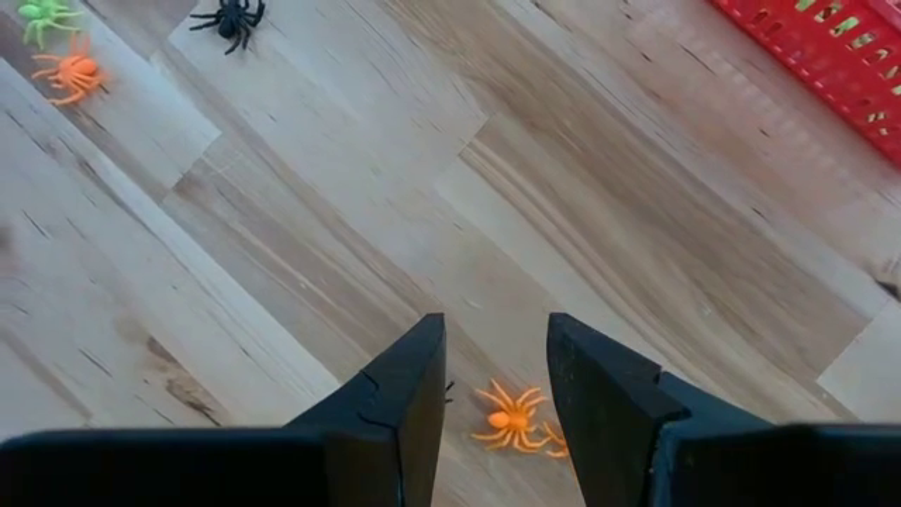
[request] If the orange spider seen at (x=79, y=76) were moved to the opposite side of the gripper, would it then be to the right of the gripper from the camera's view?
[reply] yes
[request] If a person has spotted the black spider seen at (x=232, y=28), is looking rightward in the picture the right advice for finding the orange spider seen at (x=79, y=76)?
[reply] no
[request] During a right-to-left gripper sweep in the camera's view, is the black spider seen at (x=232, y=28) reached after or before the gripper's present spot?
[reply] after
